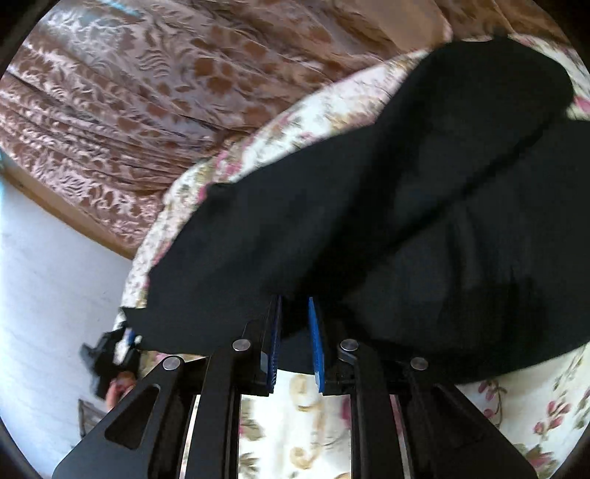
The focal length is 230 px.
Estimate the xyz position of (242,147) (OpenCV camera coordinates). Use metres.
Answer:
(-0.111, -0.208, 0.435)

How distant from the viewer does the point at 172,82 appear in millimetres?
305

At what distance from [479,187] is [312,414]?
17.9 centimetres

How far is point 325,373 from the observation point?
6.7 cm

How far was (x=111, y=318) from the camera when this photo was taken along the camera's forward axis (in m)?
1.215

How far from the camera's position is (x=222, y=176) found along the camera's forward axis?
1.397 feet

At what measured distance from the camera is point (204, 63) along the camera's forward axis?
0.286 metres

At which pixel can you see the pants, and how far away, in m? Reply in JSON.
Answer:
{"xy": [406, 206], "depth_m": 0.130}

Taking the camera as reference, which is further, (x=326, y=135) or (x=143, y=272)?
(x=143, y=272)

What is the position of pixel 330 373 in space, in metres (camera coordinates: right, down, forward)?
(0.012, 0.042, 0.067)

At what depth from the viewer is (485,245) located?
0.091m

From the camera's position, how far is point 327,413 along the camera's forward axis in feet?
0.372

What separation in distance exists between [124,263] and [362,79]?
1.912 meters

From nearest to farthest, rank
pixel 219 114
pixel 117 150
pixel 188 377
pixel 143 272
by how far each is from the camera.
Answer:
1. pixel 188 377
2. pixel 219 114
3. pixel 117 150
4. pixel 143 272

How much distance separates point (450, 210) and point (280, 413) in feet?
0.581

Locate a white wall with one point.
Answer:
(48,276)

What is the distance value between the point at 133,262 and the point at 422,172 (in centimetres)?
95.8

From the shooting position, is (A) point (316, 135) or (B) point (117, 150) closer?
(A) point (316, 135)

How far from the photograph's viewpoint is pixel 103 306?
1188 millimetres
